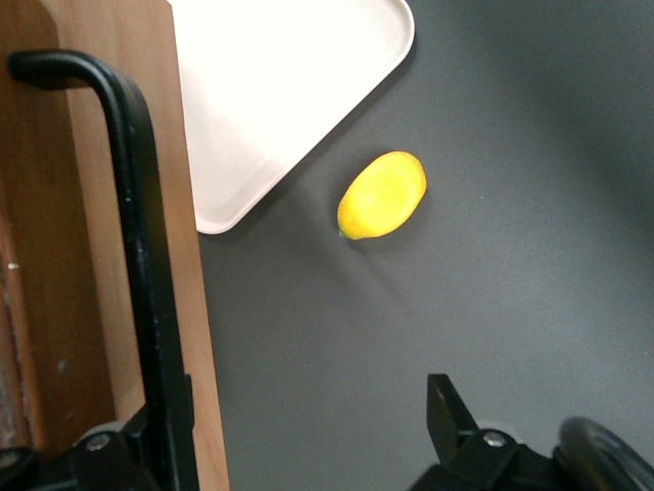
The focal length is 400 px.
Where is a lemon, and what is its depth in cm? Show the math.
Pixel: (383, 194)
Opposite edges: (344, 236), (419, 160)
Size in the image = √((419 − 344)² + (236 − 160)²) = 107 px
Actual size ≈ 8.7 cm
Distance = focal length × actual size / size in the image = 400 × 8.7 / 107 = 32.5 cm
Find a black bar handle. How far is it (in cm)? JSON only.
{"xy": [143, 276], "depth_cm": 10.5}
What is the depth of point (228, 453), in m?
0.415
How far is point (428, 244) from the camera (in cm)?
35.4
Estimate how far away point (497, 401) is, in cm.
36.7
